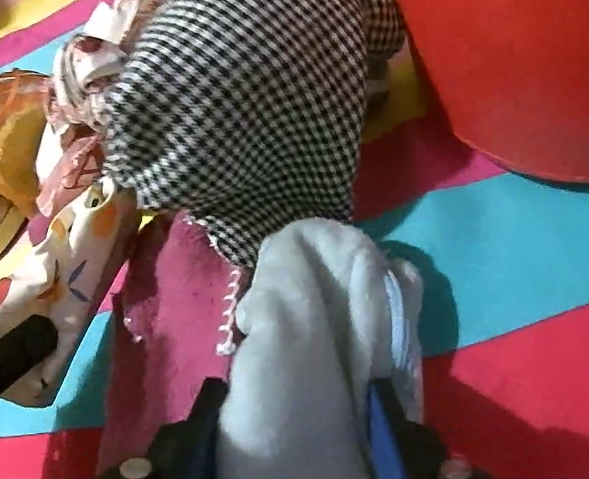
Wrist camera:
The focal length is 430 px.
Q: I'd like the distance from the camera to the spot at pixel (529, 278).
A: 13.9 centimetres
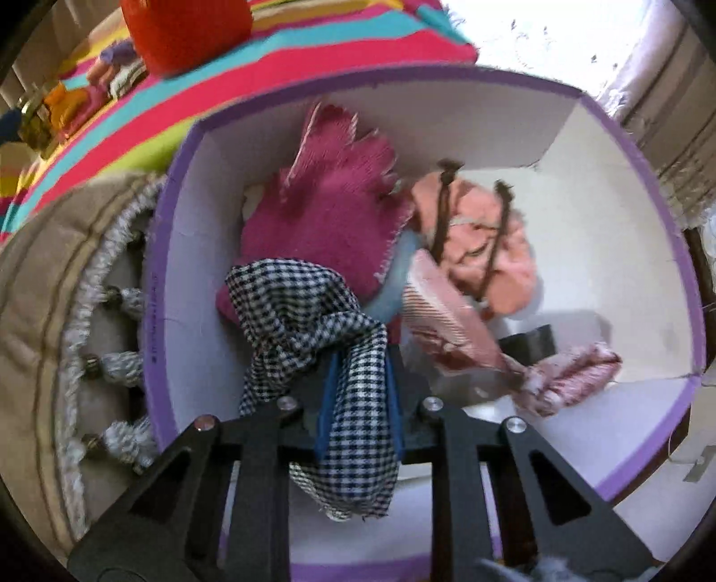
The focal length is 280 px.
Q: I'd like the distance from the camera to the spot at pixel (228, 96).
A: 15.6 centimetres
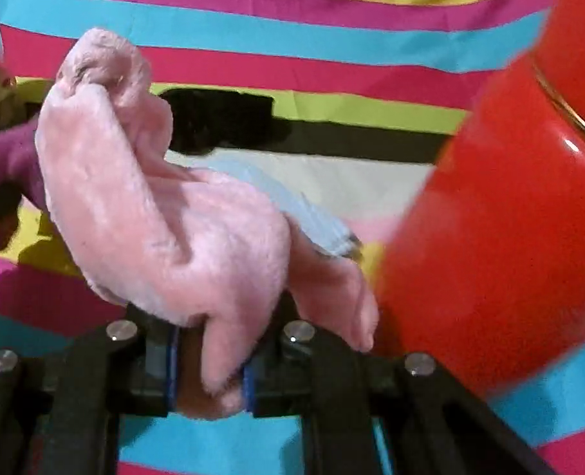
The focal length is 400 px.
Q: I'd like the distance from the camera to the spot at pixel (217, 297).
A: 8.3 centimetres
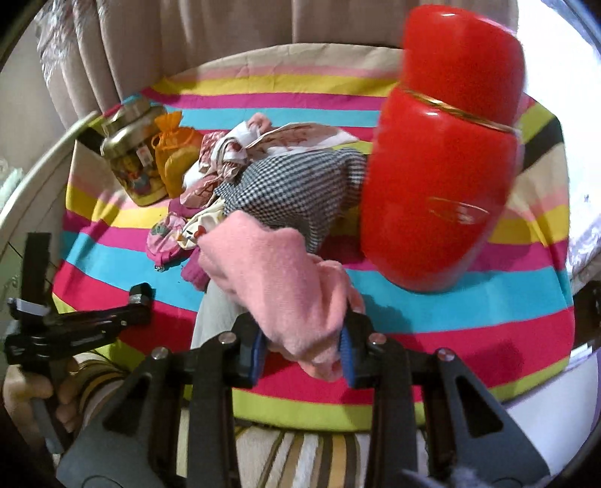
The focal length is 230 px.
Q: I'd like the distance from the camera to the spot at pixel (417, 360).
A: 7.0 centimetres
